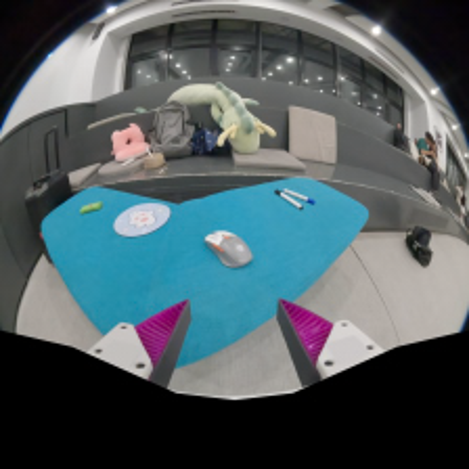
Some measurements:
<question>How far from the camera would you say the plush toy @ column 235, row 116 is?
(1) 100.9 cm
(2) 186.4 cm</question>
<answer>(1) 100.9 cm</answer>
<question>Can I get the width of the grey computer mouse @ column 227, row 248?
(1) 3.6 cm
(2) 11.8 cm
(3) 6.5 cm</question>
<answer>(3) 6.5 cm</answer>
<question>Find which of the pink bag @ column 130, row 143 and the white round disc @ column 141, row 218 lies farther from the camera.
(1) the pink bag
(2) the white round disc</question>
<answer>(1) the pink bag</answer>
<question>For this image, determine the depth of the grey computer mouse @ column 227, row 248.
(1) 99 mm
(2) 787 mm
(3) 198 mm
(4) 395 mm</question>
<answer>(4) 395 mm</answer>
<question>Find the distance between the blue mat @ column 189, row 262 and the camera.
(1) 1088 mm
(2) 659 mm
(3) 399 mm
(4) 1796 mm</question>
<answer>(3) 399 mm</answer>
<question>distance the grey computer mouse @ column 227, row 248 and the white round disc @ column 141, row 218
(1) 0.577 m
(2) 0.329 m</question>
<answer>(2) 0.329 m</answer>
